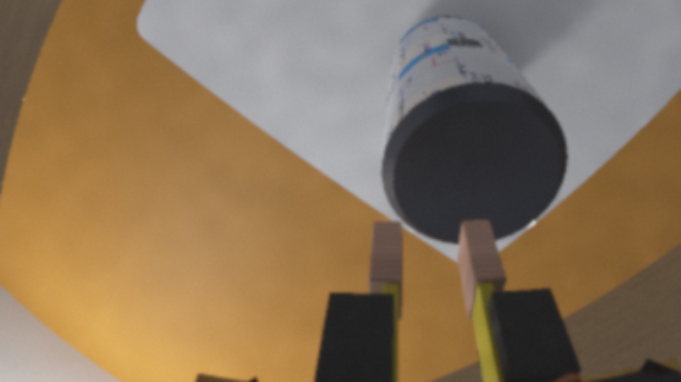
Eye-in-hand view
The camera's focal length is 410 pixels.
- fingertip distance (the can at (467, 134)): 0.04 m
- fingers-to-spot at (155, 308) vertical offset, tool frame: 0.25 m down
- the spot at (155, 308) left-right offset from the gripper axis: 0.28 m left
